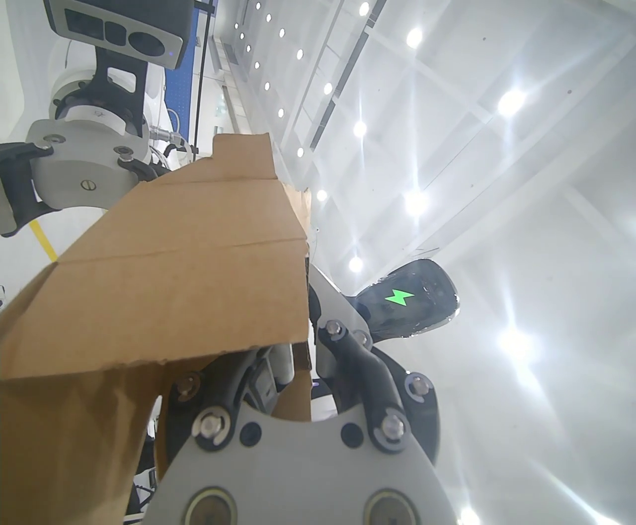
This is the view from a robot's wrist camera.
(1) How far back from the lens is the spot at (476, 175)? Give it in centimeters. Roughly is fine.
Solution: 384
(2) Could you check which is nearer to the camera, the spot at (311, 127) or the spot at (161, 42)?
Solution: spot at (161, 42)
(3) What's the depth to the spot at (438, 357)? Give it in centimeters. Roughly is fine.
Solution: 399
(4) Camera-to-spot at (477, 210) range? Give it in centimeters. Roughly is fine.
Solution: 388
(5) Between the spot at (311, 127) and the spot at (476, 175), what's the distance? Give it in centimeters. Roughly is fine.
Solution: 390
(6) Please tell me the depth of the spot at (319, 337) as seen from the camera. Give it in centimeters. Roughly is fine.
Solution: 9
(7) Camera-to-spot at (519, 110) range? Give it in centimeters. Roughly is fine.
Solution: 331
